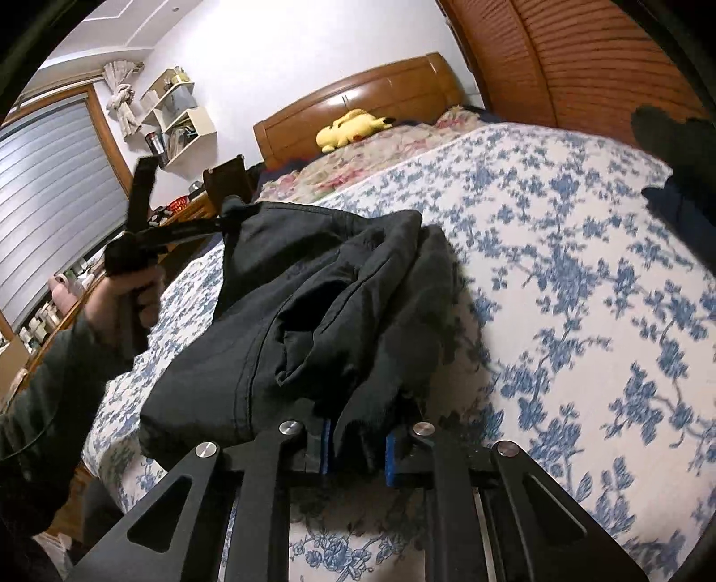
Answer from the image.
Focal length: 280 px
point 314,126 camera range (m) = 1.52
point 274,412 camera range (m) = 0.10
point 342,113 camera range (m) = 1.45
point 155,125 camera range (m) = 1.48
